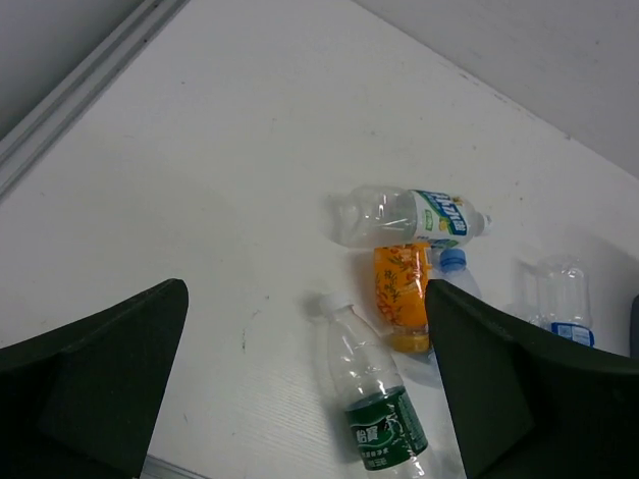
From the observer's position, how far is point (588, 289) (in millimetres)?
578

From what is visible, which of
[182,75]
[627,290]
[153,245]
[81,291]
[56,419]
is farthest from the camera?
[627,290]

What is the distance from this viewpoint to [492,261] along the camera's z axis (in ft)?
1.768

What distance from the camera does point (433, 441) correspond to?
414 mm

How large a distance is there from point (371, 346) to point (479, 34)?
0.540 metres

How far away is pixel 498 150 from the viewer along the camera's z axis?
0.634 m

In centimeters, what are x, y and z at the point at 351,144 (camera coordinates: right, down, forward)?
(4.2, -12.7, 53.4)

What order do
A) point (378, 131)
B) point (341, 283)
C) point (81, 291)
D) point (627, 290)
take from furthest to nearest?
point (627, 290) > point (378, 131) > point (341, 283) > point (81, 291)

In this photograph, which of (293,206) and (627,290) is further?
(627,290)

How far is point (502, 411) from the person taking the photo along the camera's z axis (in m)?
0.087

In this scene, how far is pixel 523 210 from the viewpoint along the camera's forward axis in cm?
59.9

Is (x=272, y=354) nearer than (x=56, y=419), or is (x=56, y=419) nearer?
(x=56, y=419)

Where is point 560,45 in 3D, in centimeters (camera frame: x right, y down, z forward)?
(37.1, -30.0, 61.0)

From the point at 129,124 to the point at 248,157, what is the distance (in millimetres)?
133

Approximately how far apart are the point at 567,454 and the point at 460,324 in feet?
0.158

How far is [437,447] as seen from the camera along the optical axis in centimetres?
41.3

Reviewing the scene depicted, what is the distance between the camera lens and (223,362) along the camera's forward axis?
0.378 meters

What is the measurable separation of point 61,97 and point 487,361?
1.696ft

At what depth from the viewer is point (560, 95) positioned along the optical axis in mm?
672

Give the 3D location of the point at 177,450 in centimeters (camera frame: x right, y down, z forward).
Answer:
(-12.2, 18.2, 33.7)

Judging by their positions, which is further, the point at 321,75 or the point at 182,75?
the point at 321,75

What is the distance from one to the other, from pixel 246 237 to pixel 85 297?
162 millimetres

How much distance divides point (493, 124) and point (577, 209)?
0.194 m
